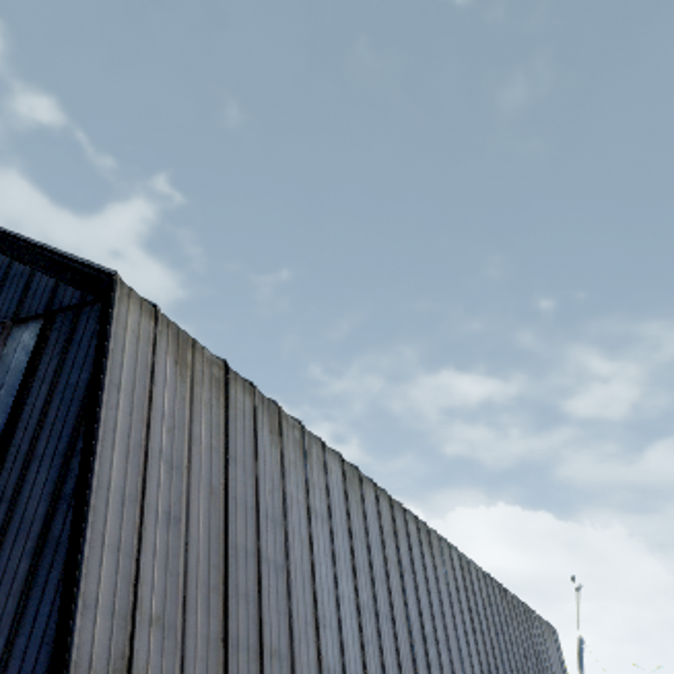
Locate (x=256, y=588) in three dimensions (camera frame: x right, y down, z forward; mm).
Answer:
(-2016, 6142, 15724)

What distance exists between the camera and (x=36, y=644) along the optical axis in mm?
11015

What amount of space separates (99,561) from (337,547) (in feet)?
34.3

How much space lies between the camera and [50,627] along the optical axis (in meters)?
11.1

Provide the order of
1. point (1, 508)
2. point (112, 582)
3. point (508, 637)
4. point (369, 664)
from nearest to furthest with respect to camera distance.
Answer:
point (112, 582) → point (1, 508) → point (369, 664) → point (508, 637)

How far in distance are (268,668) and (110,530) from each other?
5798 mm

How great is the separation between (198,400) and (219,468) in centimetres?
178

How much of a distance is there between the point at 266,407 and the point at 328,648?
7000mm

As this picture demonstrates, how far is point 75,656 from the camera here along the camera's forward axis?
10117 millimetres

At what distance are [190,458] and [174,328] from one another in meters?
3.39

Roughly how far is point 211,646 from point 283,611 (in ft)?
10.9

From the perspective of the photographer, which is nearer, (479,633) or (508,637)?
(479,633)

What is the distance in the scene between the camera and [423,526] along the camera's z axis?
29539mm

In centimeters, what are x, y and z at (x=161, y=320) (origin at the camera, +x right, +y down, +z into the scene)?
(-438, -40, 1605)

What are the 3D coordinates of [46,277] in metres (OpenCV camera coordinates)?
(-7.78, -1.59, 17.12)

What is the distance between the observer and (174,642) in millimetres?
12461

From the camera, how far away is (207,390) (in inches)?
663

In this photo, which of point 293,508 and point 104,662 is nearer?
point 104,662

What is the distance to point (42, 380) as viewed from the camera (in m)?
14.9

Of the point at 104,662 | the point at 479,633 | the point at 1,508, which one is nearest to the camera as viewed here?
the point at 104,662

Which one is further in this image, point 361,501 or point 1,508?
point 361,501

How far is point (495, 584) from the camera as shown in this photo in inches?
1503

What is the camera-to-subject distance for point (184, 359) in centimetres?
1636
